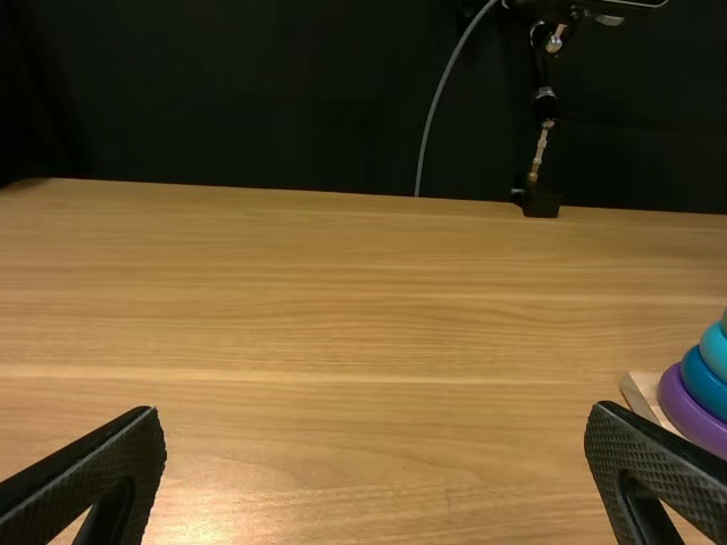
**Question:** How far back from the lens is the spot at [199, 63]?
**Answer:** 24.7 inches.

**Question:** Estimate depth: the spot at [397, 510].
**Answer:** 9.0 inches.

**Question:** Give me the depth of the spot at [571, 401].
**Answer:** 12.0 inches.

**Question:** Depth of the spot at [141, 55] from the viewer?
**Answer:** 24.3 inches.

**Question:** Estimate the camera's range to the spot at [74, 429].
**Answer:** 10.1 inches.

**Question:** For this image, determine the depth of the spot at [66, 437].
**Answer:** 9.8 inches.

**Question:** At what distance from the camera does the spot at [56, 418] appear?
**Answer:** 10.3 inches.

